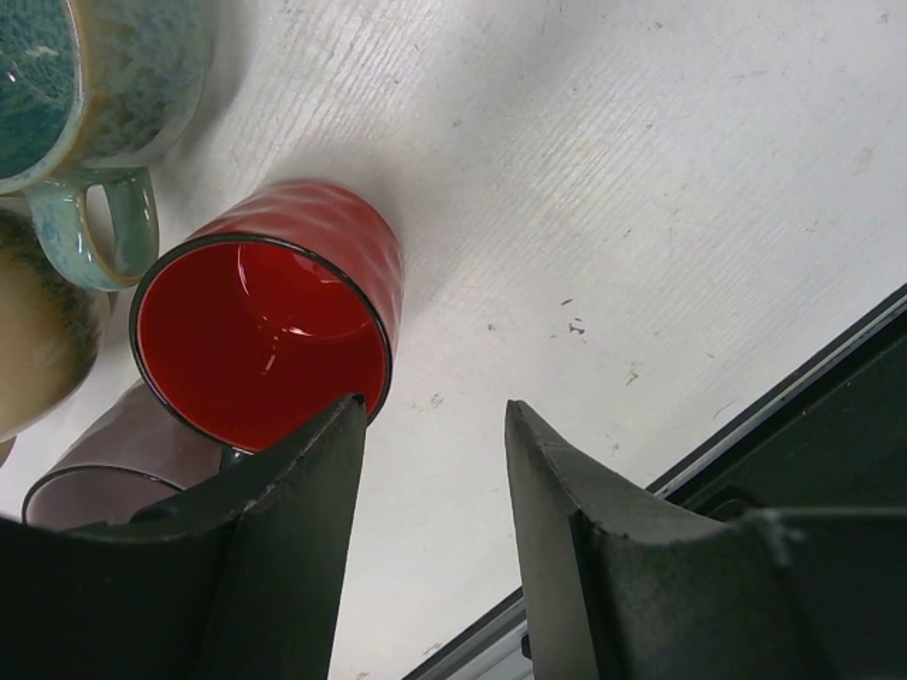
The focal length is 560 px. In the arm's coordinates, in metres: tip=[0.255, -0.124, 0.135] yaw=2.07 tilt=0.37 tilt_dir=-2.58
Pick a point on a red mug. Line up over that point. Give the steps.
Red mug: at (265, 318)
Where the gripper would land: (449, 252)
Gap right in the picture: about -0.088 m
Gap up in the picture: about -0.032 m
Picture right, in the arm's axes = (cos(yaw), sin(yaw)) = (cos(2.07), sin(2.07)) = (-0.479, 0.878)
Picture up, in the arm's axes = (-sin(yaw), cos(yaw)) = (-0.878, -0.479)
Move = gap right * picture right + gap up * picture up = -0.088 * (-0.479, 0.878) + (-0.032) * (-0.878, -0.479) = (0.070, -0.062) m
Goal = tip + move = (0.255, -0.124) + (0.070, -0.062) = (0.325, -0.186) m
Distance to move = sqrt(0.070^2 + (-0.062)^2) = 0.094 m
Lined up already (within 0.02 m)? 0.094 >= 0.02, so no
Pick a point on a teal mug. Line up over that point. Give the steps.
Teal mug: at (102, 77)
Where the gripper would land: (449, 252)
Gap right in the picture: about -0.091 m
Gap up in the picture: about 0.078 m
Picture right, in the arm's axes = (cos(yaw), sin(yaw)) = (cos(2.07), sin(2.07)) = (-0.479, 0.878)
Picture up, in the arm's axes = (-sin(yaw), cos(yaw)) = (-0.878, -0.479)
Move = gap right * picture right + gap up * picture up = -0.091 * (-0.479, 0.878) + 0.078 * (-0.878, -0.479) = (-0.025, -0.117) m
Goal = tip + move = (0.255, -0.124) + (-0.025, -0.117) = (0.230, -0.241) m
Distance to move = sqrt((-0.025)^2 + (-0.117)^2) = 0.120 m
Lined up already (within 0.02 m)? 0.120 >= 0.02, so no
